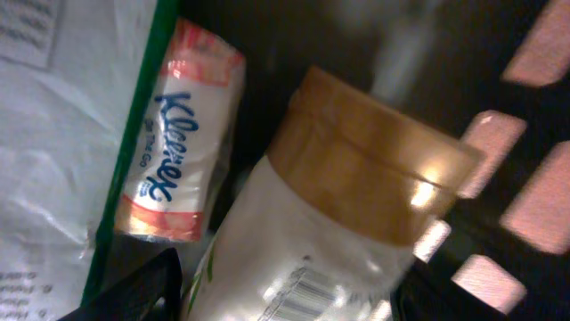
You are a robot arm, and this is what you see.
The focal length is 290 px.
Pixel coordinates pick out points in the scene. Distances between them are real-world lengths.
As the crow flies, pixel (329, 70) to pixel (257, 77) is 0.9in.
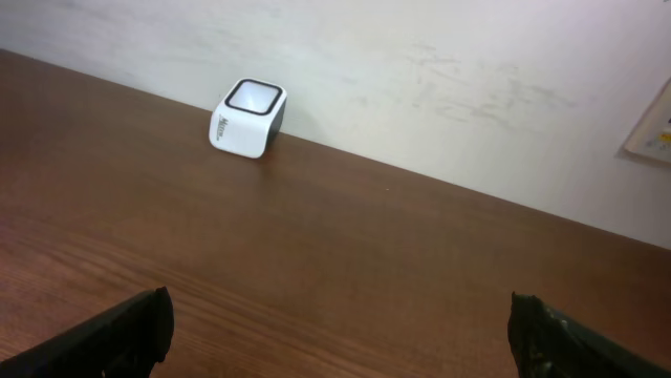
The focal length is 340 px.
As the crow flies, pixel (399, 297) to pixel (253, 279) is 5.8in.
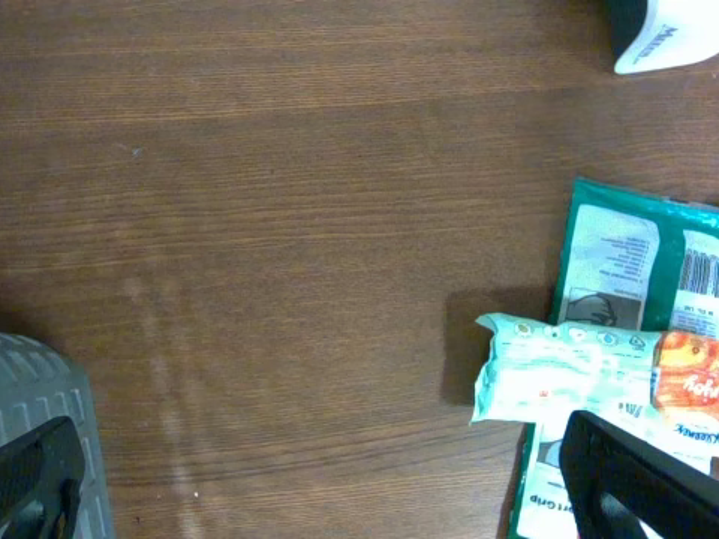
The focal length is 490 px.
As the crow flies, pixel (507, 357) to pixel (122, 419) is 10.9in.
